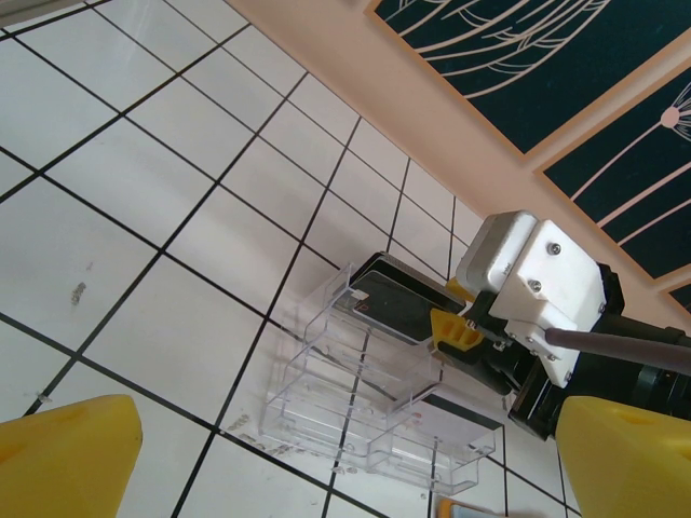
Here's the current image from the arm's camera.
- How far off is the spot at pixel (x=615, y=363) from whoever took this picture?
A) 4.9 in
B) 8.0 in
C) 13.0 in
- B
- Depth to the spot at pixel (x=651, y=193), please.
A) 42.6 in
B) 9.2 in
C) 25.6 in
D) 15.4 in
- C
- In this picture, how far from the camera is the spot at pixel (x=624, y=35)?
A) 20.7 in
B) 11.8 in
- A
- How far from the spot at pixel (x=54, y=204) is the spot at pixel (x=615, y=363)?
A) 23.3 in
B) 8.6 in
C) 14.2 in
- C
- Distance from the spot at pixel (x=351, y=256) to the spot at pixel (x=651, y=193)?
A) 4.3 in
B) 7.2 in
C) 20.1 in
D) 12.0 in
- C
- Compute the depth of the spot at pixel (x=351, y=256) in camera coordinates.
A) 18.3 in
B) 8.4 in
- A
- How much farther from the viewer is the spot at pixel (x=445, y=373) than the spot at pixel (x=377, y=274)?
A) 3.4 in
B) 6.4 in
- B
